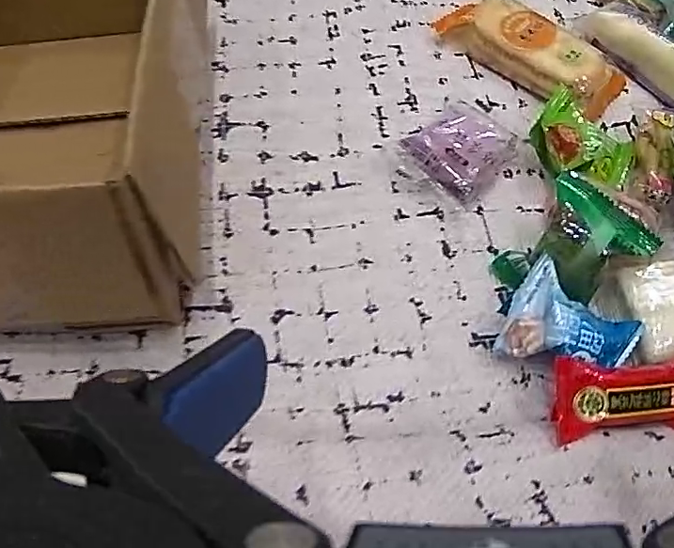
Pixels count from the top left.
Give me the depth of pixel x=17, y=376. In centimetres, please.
27.3 centimeters
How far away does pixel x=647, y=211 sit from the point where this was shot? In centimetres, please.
30.3 centimeters
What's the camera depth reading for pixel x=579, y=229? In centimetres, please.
28.2 centimeters
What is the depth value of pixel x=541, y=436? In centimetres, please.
26.0 centimeters
